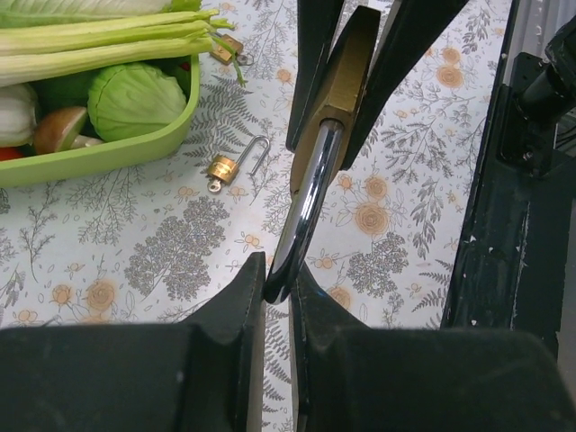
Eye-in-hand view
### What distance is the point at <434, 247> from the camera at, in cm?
41.4

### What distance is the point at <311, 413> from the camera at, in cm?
6.8

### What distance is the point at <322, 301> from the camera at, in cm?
9.3

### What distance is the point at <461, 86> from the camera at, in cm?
50.0

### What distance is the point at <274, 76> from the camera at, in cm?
47.6

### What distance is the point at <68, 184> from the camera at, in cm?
39.9

